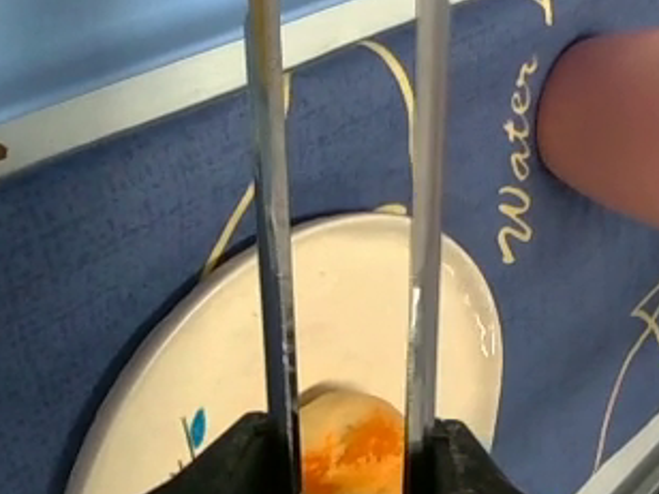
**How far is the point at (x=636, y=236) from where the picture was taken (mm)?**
436 mm.

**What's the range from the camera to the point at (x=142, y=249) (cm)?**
22.8 cm.

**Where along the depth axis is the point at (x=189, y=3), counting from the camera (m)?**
0.221 m.

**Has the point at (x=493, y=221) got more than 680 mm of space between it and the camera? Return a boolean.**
False

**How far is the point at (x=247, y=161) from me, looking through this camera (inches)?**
9.6 in.

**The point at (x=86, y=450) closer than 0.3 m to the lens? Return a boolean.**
True

